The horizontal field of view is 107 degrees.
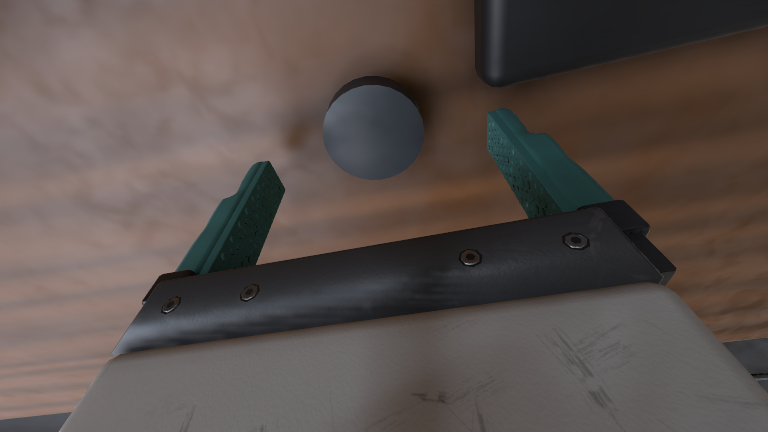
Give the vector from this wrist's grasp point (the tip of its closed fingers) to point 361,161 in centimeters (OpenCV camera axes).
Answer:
(-0.8, 0.3, 0.3)

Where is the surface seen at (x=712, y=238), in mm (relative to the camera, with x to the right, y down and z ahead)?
(258, 18, 226)

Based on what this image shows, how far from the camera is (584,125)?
160 millimetres

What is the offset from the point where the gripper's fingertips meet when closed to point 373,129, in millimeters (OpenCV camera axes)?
(-2, -10, -9)

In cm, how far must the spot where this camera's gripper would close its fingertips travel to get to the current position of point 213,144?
9.5

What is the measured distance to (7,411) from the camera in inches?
18.43

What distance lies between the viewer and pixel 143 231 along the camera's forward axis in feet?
0.679

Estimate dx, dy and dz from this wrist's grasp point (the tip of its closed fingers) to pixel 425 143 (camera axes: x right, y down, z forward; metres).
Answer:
(0.027, -0.010, 0.016)

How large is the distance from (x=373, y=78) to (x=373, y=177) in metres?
0.051

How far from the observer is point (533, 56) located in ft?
0.374

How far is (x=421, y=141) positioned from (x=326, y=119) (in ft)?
0.161

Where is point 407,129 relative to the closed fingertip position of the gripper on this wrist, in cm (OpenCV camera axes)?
(1.5, -1.0, -0.8)

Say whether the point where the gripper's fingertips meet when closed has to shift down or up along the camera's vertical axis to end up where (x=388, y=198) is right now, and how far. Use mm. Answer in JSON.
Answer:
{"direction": "down", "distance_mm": 21}

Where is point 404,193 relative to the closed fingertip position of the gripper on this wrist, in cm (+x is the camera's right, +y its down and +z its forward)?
(1.7, 1.7, 4.0)

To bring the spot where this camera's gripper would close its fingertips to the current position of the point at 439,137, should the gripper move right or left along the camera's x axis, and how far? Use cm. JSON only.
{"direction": "right", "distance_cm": 3.5}

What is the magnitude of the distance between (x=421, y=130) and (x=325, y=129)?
48mm

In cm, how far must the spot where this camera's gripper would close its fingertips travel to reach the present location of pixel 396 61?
4.4

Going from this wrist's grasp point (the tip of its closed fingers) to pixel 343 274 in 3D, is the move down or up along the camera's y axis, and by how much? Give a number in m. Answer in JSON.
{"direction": "down", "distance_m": 0.045}

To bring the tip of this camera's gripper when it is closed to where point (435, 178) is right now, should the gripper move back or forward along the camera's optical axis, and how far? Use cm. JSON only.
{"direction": "forward", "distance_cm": 3.3}

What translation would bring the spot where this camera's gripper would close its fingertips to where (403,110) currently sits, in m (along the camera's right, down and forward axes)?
(0.013, -0.018, -0.013)
